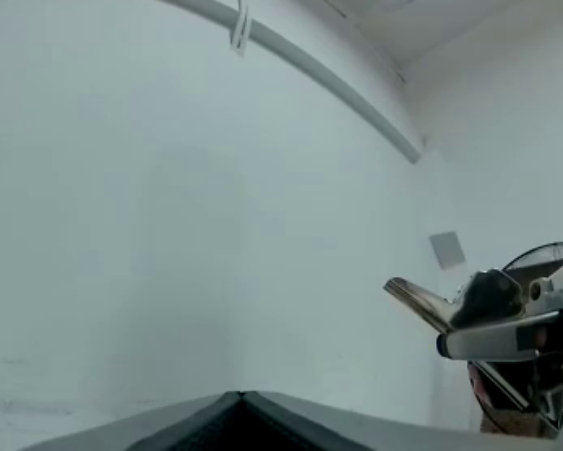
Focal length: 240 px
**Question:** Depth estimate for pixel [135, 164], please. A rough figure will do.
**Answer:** 40 centimeters

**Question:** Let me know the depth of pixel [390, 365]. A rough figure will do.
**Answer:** 74 centimeters

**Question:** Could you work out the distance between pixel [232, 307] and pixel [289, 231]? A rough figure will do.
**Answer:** 24 centimeters

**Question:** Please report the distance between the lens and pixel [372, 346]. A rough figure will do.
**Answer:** 69 centimeters

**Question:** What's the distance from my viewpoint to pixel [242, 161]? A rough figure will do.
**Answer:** 57 centimeters

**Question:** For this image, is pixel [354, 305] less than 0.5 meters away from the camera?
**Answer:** no

